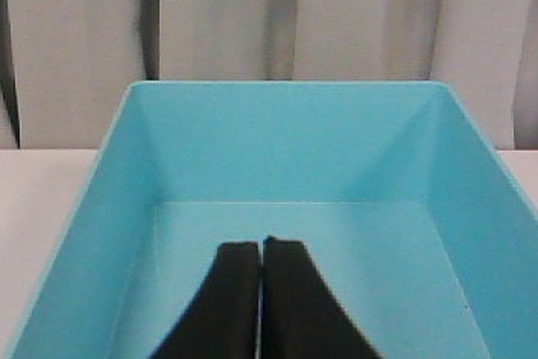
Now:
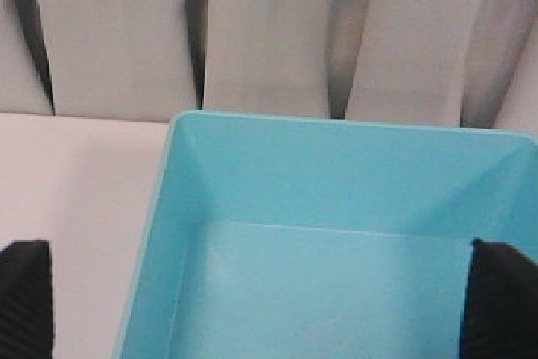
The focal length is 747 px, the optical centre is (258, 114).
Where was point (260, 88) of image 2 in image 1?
hidden
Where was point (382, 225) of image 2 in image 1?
[325, 196]
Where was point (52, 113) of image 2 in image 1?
[17, 146]
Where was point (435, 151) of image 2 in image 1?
[362, 105]
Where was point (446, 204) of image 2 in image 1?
[380, 165]
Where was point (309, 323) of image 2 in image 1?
hidden
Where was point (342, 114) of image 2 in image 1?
hidden
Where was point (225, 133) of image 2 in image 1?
[176, 100]
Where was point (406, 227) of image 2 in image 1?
[348, 196]
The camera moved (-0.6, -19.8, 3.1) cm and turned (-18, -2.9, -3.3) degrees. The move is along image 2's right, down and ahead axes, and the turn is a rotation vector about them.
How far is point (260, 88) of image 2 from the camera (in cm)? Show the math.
Same point in image 1: hidden, so can't triangulate
Depth ≈ 60.2 cm
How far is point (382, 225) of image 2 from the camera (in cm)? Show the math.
Same point in image 1: (325, 196)
Lens distortion: small
Corrected for the turn = (325, 196) rotated by (18, 2.9, 3.3) degrees = (367, -36)
Parallax in y = -36 - 225 = -261 px
Pixels from centre = -36 - 114 = -150 px
Depth = (focal length × move down - pixels from centre × move ahead) / parallax = (747 × (-19.8) - (-150) × 3.1) / (-261) = (-14790.6 - (-465)) / (-261) = -14325.6 / (-261) = 54.9 cm
